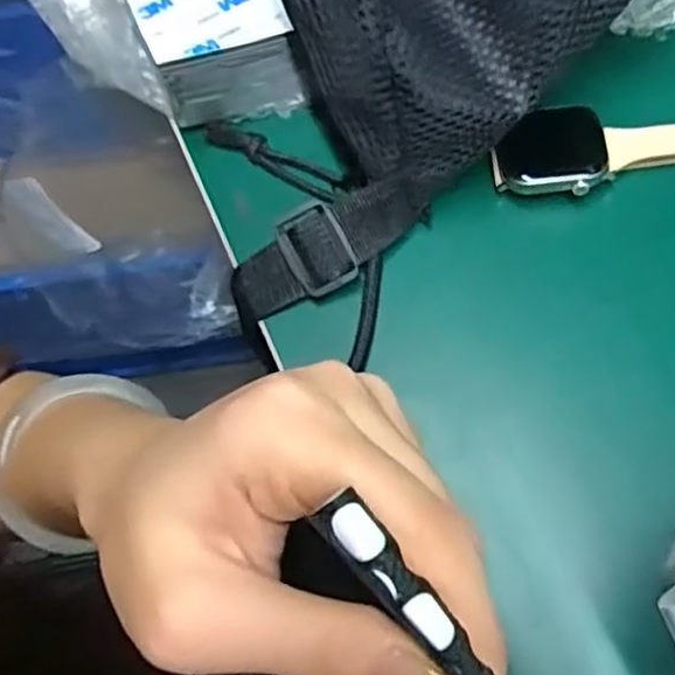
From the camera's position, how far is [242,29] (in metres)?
0.282

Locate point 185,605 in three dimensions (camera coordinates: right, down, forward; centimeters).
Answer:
(-2.6, 4.9, 14.0)

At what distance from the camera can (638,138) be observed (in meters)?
0.272

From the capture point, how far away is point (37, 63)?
1.109 metres

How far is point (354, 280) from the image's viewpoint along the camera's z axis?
0.894 feet

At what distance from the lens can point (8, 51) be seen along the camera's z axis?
109.0 centimetres

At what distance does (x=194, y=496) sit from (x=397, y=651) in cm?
4.8

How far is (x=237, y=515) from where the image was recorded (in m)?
0.144

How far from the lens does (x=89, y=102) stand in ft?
3.914

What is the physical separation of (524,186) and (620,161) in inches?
1.57

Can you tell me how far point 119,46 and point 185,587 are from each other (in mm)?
249

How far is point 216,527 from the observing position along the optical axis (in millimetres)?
146

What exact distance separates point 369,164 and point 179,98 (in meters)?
0.083

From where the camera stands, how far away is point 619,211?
0.278 m

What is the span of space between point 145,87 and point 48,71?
35.61 inches

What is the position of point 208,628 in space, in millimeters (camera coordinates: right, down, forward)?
(-22, 53, 139)

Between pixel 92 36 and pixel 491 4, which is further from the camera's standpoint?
pixel 92 36

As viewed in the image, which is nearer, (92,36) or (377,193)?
(377,193)

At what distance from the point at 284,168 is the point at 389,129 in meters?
0.062

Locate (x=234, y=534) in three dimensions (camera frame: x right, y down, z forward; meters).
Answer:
(-0.018, 0.038, 0.146)

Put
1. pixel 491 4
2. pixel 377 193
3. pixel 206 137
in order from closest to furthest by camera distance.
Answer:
pixel 491 4
pixel 377 193
pixel 206 137

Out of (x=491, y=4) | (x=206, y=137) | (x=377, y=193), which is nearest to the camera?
(x=491, y=4)
